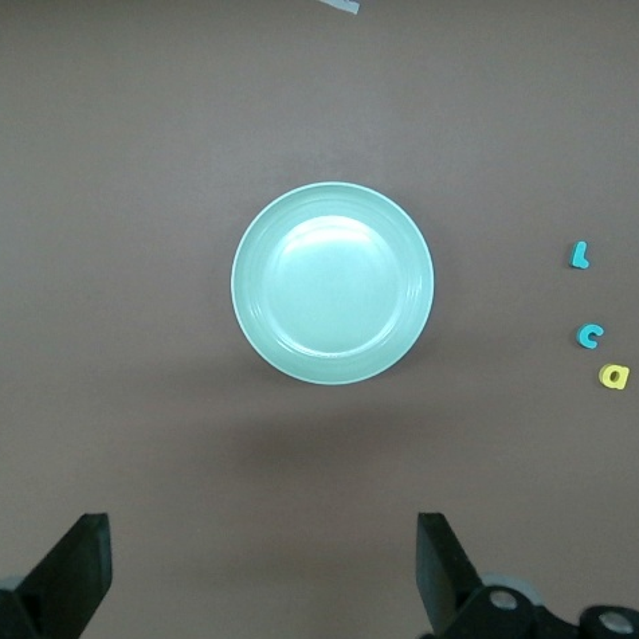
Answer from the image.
| left or right from the gripper to the green plate near (330, 271) | Right |
| the green plate near (330, 271) offset from the fingertips along pointing direction | 36.7 centimeters |
